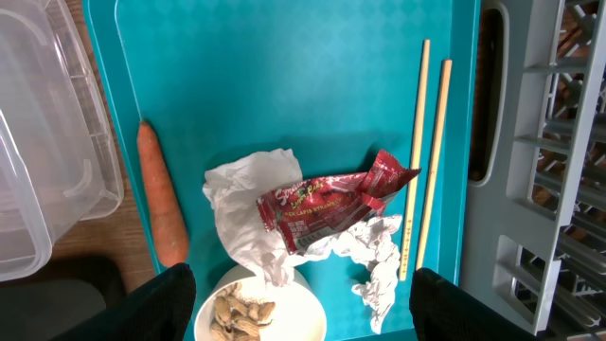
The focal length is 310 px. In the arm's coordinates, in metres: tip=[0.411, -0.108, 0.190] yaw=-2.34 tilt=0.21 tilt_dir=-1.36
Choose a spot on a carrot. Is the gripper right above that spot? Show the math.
Carrot: at (171, 242)
Where the gripper would land: (279, 151)
Error right in the picture ~ -0.095 m
Error up in the picture ~ -0.075 m
Picture right, in the arm's axes = (cos(yaw), sin(yaw)) = (cos(-2.34), sin(-2.34)) = (-0.696, -0.718)
Picture up, in the arm's axes = (-sin(yaw), cos(yaw)) = (0.718, -0.696)
Move = error right * picture right + error up * picture up = -0.095 * (-0.696, -0.718) + (-0.075) * (0.718, -0.696) = (0.012, 0.120) m
Target = tip + move = (0.411, -0.108) + (0.012, 0.120) = (0.423, 0.012) m
Distance to move = sqrt(0.012**2 + 0.120**2) = 0.121 m
Lined up (within 0.02 m)? 0.121 >= 0.02, so no
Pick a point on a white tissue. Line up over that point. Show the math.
White tissue: at (242, 179)
Where the gripper would land: (279, 151)
Error right in the picture ~ -0.031 m
Error up in the picture ~ -0.022 m
Picture right, in the arm's axes = (cos(yaw), sin(yaw)) = (cos(-2.34), sin(-2.34)) = (-0.696, -0.718)
Picture up, in the arm's axes = (-sin(yaw), cos(yaw)) = (0.718, -0.696)
Move = error right * picture right + error up * picture up = -0.031 * (-0.696, -0.718) + (-0.022) * (0.718, -0.696) = (0.006, 0.038) m
Target = tip + move = (0.411, -0.108) + (0.006, 0.038) = (0.417, -0.070) m
Distance to move = sqrt(0.006**2 + 0.038**2) = 0.038 m
Lined up before the move (within 0.02 m)? 0.038 >= 0.02, so no
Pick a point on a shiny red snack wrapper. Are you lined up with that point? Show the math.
Shiny red snack wrapper: at (312, 209)
Where the gripper would land: (279, 151)
Error right in the picture ~ 0.027 m
Error up in the picture ~ -0.045 m
Picture right, in the arm's axes = (cos(yaw), sin(yaw)) = (cos(-2.34), sin(-2.34)) = (-0.696, -0.718)
Picture up, in the arm's axes = (-sin(yaw), cos(yaw)) = (0.718, -0.696)
Move = error right * picture right + error up * picture up = 0.027 * (-0.696, -0.718) + (-0.045) * (0.718, -0.696) = (-0.051, 0.012) m
Target = tip + move = (0.411, -0.108) + (-0.051, 0.012) = (0.360, -0.096) m
Distance to move = sqrt((-0.051)**2 + 0.012**2) = 0.052 m
Lined up (within 0.02 m)? 0.052 >= 0.02, so no
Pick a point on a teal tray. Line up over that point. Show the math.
Teal tray: at (251, 76)
Where the gripper would land: (279, 151)
Error right in the picture ~ -0.022 m
Error up in the picture ~ 0.063 m
Picture right, in the arm's axes = (cos(yaw), sin(yaw)) = (cos(-2.34), sin(-2.34)) = (-0.696, -0.718)
Picture up, in the arm's axes = (-sin(yaw), cos(yaw)) = (0.718, -0.696)
Move = error right * picture right + error up * picture up = -0.022 * (-0.696, -0.718) + 0.063 * (0.718, -0.696) = (0.061, -0.028) m
Target = tip + move = (0.411, -0.108) + (0.061, -0.028) = (0.472, -0.136) m
Distance to move = sqrt(0.061**2 + (-0.028)**2) = 0.067 m
Lined up before the move (within 0.02 m)? 0.067 >= 0.02, so no
